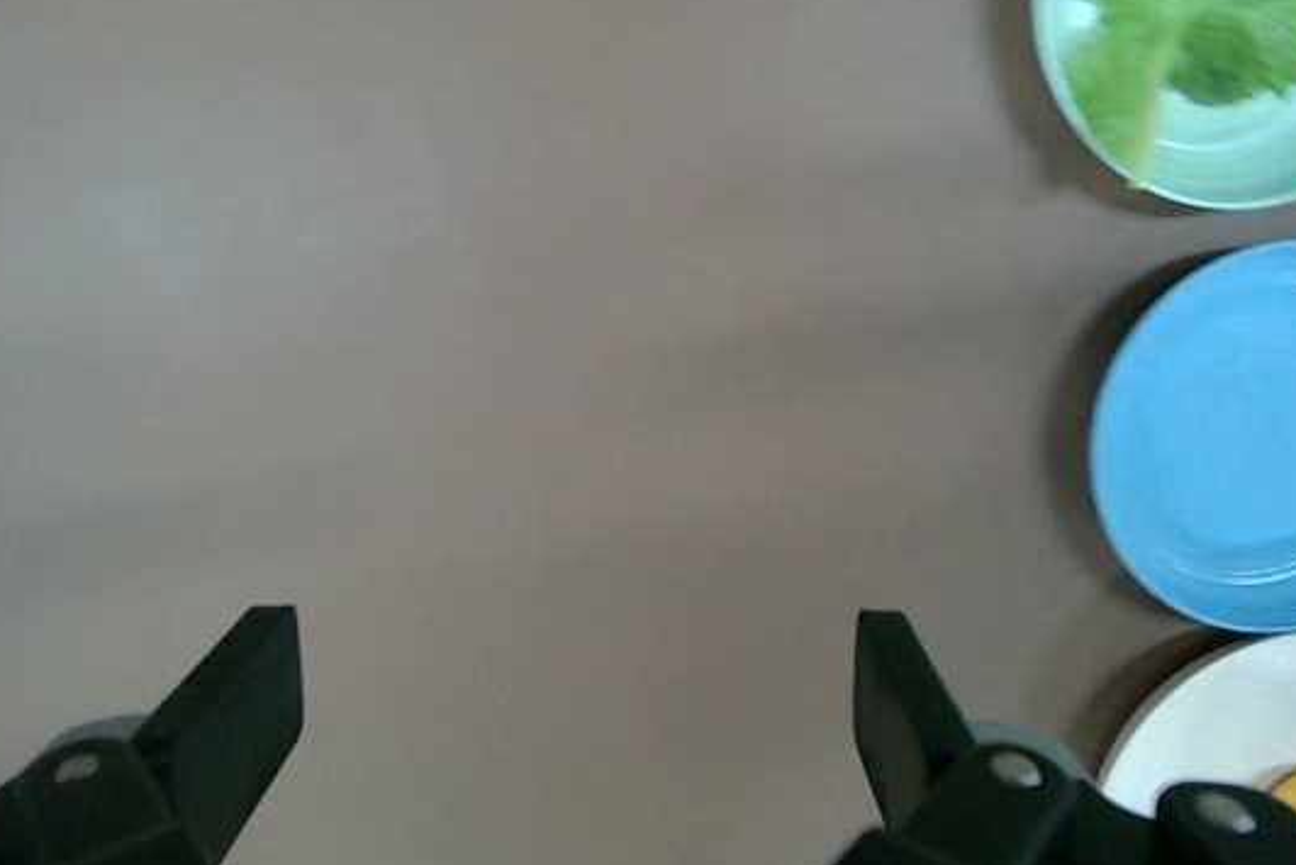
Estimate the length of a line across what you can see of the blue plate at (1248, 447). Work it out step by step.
Physical size ≈ 19.3 cm
Edge pixels: (1249, 249), (1249, 629)
Size in the image = 629 − 249 = 380 px
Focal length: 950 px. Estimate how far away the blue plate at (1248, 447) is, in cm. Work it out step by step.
Depth = focal length × physical size ÷ size in the image = 950 × 19.3 ÷ 380 = 48.2 cm
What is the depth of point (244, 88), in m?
0.440
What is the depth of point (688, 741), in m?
0.491
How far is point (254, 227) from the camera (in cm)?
44.7
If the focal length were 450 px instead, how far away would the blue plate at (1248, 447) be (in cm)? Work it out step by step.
Depth = focal length × physical size ÷ size in the image = 450 × 19.3 ÷ 380 = 22.9 cm
